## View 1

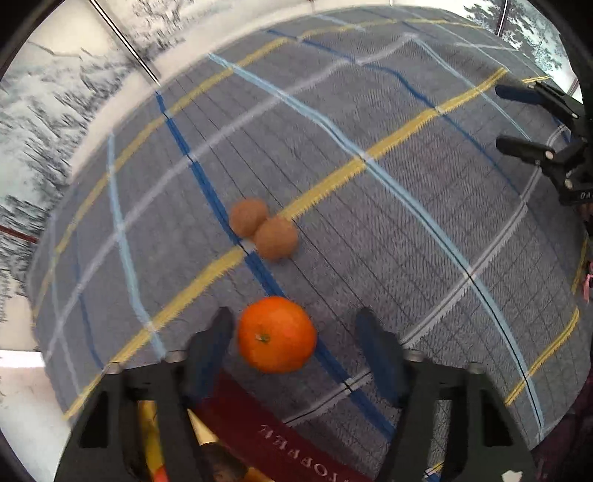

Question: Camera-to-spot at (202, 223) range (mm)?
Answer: approx. 159 millimetres

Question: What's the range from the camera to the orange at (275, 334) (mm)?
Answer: approx. 100 millimetres

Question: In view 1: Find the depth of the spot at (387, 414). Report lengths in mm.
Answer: approx. 106 millimetres

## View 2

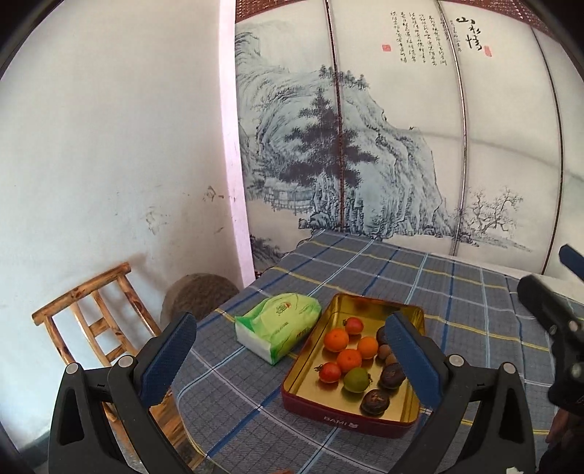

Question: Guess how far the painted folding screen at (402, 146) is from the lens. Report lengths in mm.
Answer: approx. 697 millimetres

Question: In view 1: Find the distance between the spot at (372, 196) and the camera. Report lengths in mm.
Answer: approx. 141 millimetres

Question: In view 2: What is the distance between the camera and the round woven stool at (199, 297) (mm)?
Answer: approx. 916 millimetres

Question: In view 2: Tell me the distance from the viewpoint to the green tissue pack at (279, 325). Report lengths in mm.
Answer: approx. 337 millimetres

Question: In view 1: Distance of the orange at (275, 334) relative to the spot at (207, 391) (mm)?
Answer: approx. 43 millimetres

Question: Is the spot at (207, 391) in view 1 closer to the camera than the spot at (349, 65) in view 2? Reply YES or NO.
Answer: YES

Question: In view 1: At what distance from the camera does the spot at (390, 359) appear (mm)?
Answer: approx. 69 millimetres

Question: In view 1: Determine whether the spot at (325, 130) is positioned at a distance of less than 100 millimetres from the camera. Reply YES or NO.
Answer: NO

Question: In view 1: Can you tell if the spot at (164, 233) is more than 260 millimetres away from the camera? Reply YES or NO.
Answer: NO

